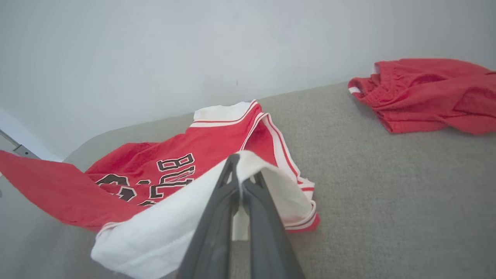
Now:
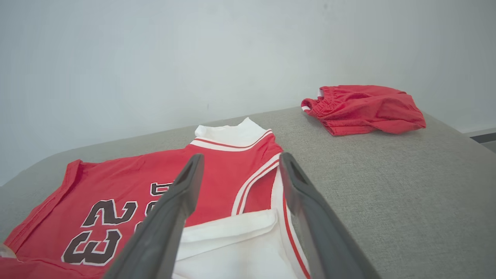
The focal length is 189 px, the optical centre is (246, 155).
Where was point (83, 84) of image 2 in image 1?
[112, 66]
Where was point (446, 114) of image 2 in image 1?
out of view
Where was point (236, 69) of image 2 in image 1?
[268, 38]
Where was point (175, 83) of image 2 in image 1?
[201, 59]
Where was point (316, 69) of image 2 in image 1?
[368, 32]
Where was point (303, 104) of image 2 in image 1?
[351, 84]
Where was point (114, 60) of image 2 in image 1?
[137, 38]
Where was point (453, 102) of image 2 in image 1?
out of view
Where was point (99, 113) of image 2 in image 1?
[131, 95]
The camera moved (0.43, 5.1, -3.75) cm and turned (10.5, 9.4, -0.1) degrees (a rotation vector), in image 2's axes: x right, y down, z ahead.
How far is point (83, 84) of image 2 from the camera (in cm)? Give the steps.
Match in image 1: (112, 66)
Lens distortion: too large to triangulate
Depth ≈ 60.7 cm
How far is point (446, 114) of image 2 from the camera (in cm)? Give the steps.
Match in image 1: out of view, so can't triangulate
Depth ≈ 62.9 cm
